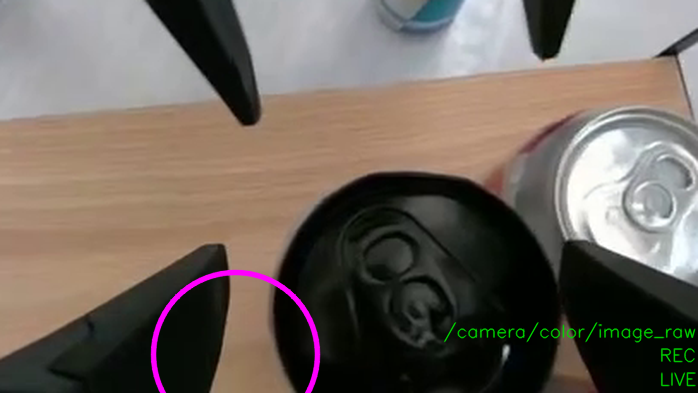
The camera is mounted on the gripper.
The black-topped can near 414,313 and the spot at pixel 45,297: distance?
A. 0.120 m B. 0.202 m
B. 0.202 m
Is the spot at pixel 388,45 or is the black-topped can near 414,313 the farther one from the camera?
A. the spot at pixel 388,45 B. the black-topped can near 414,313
A. the spot at pixel 388,45
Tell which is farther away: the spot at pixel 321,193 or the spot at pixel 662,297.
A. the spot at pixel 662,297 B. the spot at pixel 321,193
B. the spot at pixel 321,193
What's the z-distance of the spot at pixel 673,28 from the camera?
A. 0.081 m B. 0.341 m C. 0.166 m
B. 0.341 m
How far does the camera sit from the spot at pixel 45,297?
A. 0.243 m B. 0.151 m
A. 0.243 m
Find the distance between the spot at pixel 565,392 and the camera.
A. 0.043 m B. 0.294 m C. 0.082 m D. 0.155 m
D. 0.155 m
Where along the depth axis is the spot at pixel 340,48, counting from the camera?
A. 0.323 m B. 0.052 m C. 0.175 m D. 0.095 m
A. 0.323 m
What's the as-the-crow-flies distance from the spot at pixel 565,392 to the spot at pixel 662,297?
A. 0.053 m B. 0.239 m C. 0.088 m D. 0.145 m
C. 0.088 m
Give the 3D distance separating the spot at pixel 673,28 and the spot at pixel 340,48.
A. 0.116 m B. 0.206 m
B. 0.206 m
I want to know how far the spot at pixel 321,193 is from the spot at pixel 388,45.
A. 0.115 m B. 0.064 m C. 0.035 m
A. 0.115 m
